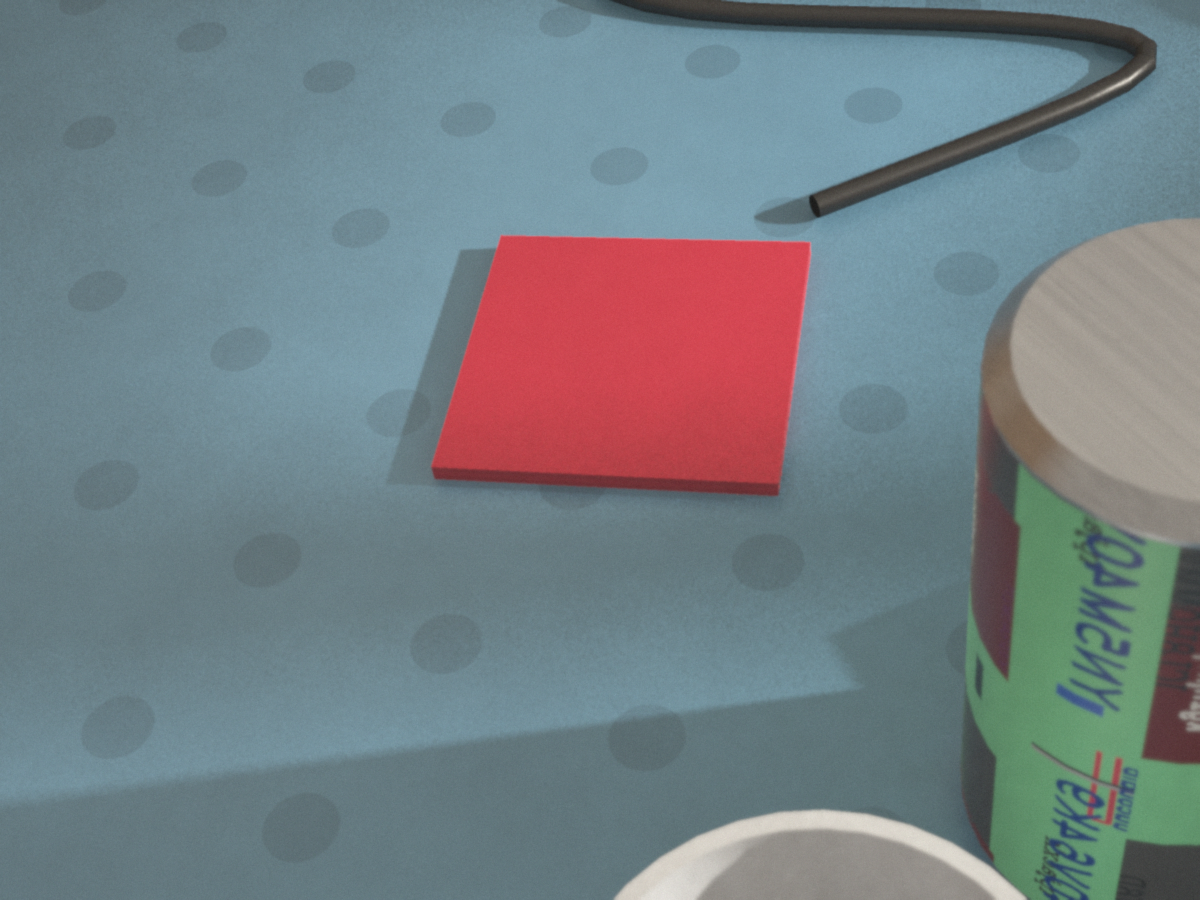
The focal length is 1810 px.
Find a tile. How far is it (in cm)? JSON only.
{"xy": [630, 365], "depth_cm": 43.9}
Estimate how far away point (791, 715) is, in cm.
37.2
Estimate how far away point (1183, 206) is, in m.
0.460
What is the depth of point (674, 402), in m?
0.429
